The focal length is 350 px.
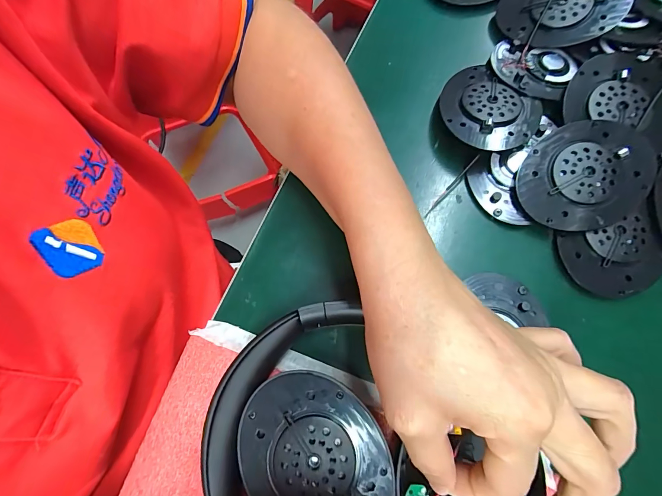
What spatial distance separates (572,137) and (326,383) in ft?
0.736

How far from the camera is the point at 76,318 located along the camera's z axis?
170 mm

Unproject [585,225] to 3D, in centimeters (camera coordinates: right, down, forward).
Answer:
(16.6, -1.5, 22.6)

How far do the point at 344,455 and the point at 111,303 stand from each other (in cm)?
14.4

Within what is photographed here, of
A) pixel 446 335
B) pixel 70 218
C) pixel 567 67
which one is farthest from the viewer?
pixel 567 67

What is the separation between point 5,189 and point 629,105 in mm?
354

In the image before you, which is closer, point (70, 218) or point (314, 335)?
point (70, 218)

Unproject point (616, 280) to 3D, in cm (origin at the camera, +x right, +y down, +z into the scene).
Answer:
(18.3, 2.1, 22.2)

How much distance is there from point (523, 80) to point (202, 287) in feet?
0.967

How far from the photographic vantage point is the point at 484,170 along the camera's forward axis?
0.804 ft

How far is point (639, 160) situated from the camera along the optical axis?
225 mm

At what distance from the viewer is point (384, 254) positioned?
153 mm

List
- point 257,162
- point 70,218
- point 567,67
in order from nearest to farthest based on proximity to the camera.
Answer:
1. point 70,218
2. point 567,67
3. point 257,162

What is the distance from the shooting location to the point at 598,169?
0.738ft

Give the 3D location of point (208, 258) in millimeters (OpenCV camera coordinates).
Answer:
(-102, 9, 289)

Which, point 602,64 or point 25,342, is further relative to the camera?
point 602,64

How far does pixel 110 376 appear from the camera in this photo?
0.638 feet

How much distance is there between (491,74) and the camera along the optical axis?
262 millimetres

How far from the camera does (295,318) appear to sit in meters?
0.200

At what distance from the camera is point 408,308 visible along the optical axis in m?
0.143

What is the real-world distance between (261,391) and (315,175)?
0.121m

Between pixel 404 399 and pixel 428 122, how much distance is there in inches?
8.00

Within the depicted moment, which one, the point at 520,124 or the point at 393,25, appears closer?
the point at 520,124
